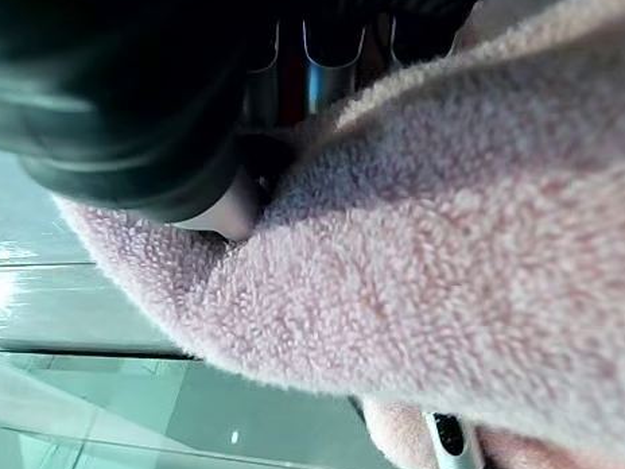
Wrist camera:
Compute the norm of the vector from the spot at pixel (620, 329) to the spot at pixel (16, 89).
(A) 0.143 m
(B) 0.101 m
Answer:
B
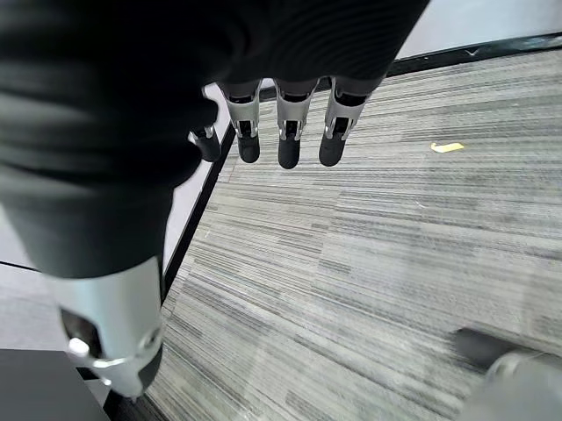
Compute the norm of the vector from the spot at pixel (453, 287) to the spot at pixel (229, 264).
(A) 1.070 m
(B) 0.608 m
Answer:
B
